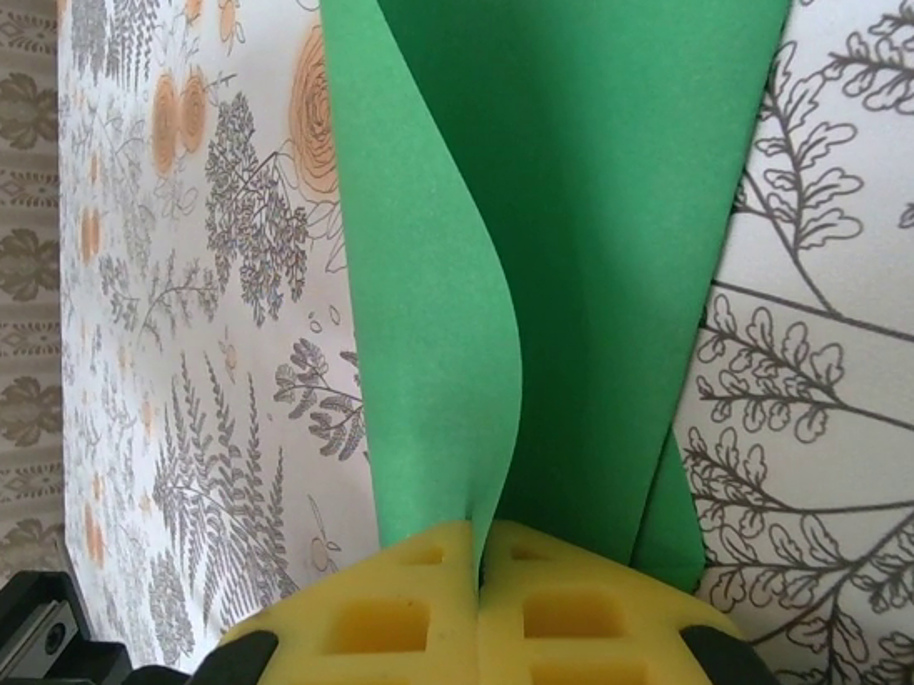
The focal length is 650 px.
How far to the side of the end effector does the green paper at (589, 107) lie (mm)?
14 millimeters to the right
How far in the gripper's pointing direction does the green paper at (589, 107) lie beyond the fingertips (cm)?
1.3 centimeters
